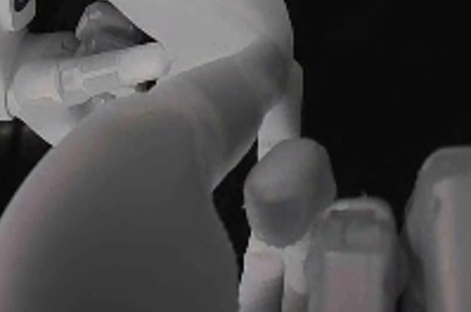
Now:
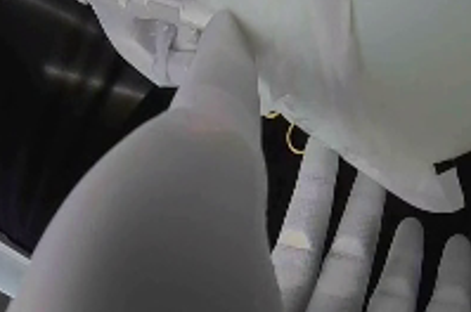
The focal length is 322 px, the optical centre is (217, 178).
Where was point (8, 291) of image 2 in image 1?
out of view
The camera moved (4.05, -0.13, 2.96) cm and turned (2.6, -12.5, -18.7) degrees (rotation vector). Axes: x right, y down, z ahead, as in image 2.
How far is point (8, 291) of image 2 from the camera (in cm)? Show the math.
In image 1: out of view, so can't triangulate
Estimated depth ~ 140.3 cm
